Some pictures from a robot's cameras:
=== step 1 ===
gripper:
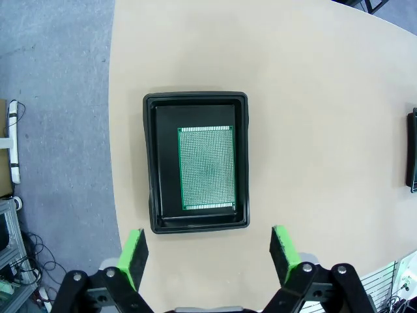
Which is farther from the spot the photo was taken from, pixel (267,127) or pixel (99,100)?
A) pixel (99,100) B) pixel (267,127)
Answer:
A
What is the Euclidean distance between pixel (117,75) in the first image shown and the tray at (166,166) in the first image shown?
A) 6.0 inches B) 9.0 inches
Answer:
A
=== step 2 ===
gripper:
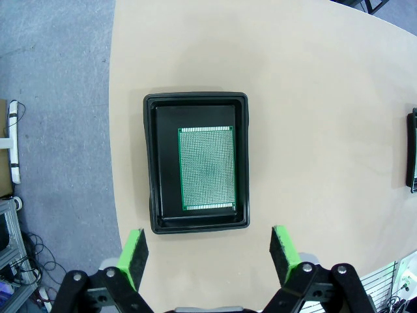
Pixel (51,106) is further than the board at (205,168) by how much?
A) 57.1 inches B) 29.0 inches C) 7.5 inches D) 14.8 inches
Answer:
B
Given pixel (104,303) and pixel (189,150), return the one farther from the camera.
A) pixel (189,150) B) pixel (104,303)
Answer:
A
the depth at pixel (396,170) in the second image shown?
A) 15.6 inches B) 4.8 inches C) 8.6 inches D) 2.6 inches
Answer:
A
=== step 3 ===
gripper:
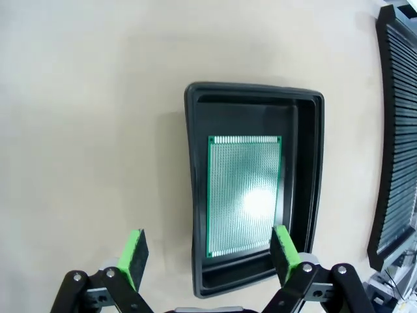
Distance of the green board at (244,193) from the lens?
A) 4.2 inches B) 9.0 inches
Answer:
B
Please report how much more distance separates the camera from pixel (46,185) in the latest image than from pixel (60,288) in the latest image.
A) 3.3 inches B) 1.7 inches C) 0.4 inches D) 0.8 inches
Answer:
A
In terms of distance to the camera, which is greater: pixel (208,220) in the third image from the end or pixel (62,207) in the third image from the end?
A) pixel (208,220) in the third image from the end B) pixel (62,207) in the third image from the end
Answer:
B
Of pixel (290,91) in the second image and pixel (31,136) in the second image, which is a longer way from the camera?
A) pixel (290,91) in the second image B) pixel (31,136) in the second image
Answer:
B
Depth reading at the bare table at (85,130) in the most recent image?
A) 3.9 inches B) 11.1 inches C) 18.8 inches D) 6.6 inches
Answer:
D
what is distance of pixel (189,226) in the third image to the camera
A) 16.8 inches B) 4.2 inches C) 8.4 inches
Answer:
C
